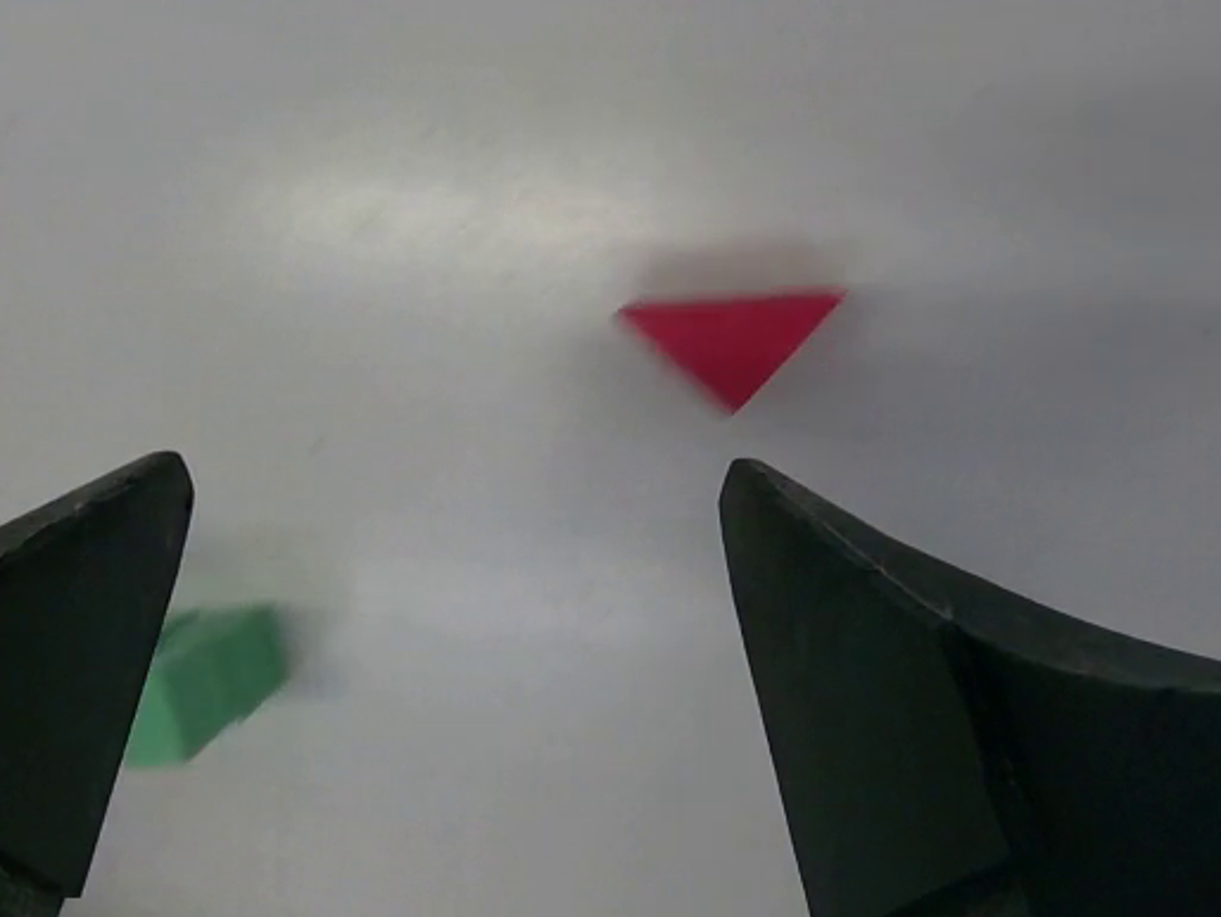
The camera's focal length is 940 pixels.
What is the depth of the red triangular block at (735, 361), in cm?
25.0
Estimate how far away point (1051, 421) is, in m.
0.250
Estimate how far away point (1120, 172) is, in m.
0.237
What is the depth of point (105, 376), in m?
0.341
